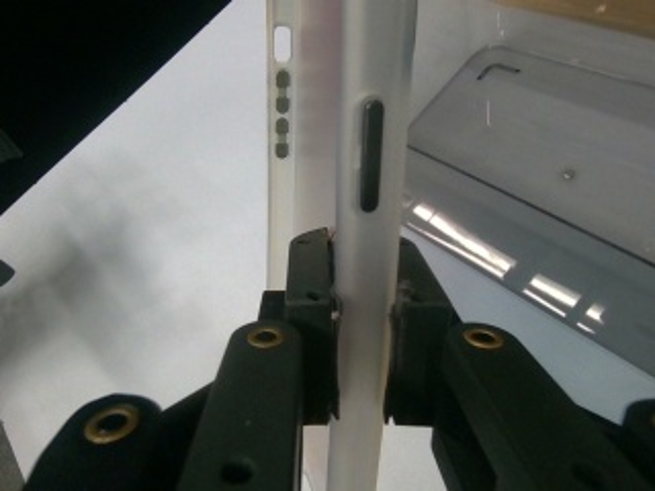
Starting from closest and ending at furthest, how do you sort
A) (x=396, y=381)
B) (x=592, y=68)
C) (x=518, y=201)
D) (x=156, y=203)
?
(x=396, y=381) < (x=518, y=201) < (x=592, y=68) < (x=156, y=203)

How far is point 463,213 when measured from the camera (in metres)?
0.288

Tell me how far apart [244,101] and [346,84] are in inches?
14.34

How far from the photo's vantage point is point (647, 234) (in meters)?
0.251

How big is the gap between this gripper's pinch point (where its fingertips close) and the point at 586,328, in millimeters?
185

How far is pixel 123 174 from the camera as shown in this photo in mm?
407

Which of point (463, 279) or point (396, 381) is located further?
point (463, 279)

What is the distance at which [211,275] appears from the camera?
32.5 cm

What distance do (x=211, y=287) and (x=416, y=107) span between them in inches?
8.01

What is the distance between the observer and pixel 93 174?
1.382 feet

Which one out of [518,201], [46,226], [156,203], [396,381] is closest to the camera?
[396,381]

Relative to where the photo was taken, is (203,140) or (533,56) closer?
(533,56)

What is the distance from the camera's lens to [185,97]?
436 millimetres

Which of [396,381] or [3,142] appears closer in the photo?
[396,381]

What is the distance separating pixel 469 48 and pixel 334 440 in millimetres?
346

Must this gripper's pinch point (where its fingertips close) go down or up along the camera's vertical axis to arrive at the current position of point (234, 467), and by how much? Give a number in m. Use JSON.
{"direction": "down", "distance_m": 0.018}

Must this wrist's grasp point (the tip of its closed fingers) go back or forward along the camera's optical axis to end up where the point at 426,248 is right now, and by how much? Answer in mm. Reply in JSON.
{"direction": "forward", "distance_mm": 172}

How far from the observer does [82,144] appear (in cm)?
45.0

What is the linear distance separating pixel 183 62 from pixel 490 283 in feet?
1.267

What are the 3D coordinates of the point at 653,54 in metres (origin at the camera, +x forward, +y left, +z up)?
(0.301, -0.214, 0.126)

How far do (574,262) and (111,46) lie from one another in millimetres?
607

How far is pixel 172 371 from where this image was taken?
0.297 m

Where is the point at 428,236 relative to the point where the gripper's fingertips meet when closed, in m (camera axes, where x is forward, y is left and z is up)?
(0.175, -0.061, 0.012)

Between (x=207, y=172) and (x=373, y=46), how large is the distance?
1.091 feet

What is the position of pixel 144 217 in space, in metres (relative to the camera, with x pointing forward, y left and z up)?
(0.373, 0.157, 0.024)

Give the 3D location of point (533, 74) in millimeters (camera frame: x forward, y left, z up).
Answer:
(322, -146, 121)

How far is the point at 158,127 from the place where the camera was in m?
0.425
